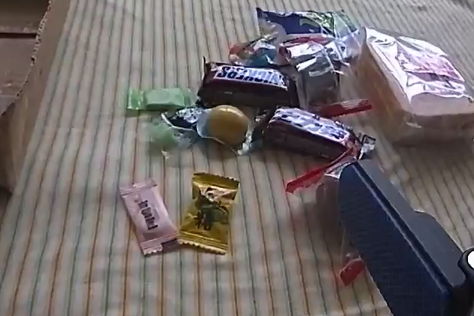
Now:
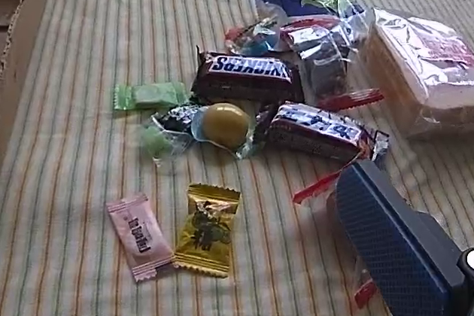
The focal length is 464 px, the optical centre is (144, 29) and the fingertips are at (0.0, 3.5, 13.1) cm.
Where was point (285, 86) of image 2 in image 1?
[282, 94]
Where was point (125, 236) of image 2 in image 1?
[135, 215]
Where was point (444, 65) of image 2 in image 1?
[428, 78]
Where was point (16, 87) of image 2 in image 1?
[41, 85]
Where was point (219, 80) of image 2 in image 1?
[222, 87]
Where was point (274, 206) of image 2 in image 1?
[269, 195]
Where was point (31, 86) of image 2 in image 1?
[53, 87]
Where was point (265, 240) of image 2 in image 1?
[260, 224]
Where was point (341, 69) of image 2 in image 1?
[333, 80]
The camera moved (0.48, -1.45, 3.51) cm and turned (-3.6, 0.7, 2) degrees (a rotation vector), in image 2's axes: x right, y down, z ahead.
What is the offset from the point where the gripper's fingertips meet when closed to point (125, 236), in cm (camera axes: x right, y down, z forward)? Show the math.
Same point in image 1: (135, 215)
Lens distortion: noticeable, but triangulation still works here
With the camera's turn undone = (135, 215) rotated by (3.6, -0.7, -2) degrees = (135, 182)
Shift in y = 182 − 236 = -54 px
Pixels from centre = 182 − 29 = 153 px
Depth = (focal length × move down − pixels from centre × move ahead) / shift = (464 × (-1.45) − 153 × 3.51) / (-54) = (-672.8 − 537.03) / (-54) = -1209.83 / (-54) = 22.4 cm
Right of the camera ≈ -1.0 cm
Down from the camera ≈ 10.8 cm
Offset = (right, down, depth) − fingertips = (-1.0, 10.8, 22.4) − (0.0, 3.5, 13.1) = (-1.0, 7.3, 9.3) cm
Between the fingers? no
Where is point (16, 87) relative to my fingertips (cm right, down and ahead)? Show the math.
Same point in image 1: (41, 85)
Lens distortion: small
With the camera's turn undone = (41, 85) rotated by (3.6, -0.7, -2) degrees = (37, 59)
Shift in y = 59 − 87 = -28 px
Pixels from centre = 59 − 29 = 30 px
Depth = (focal length × move down − pixels from centre × move ahead) / shift = (464 × (-1.45) − 30 × 3.51) / (-28) = (-672.8 − 105.3) / (-28) = -778.1 / (-28) = 27.8 cm
Right of the camera ≈ -7.9 cm
Down from the camera ≈ 3.6 cm
Offset = (right, down, depth) − fingertips = (-7.9, 3.6, 27.8) − (0.0, 3.5, 13.1) = (-7.9, 0.1, 14.7) cm
Between the fingers? no
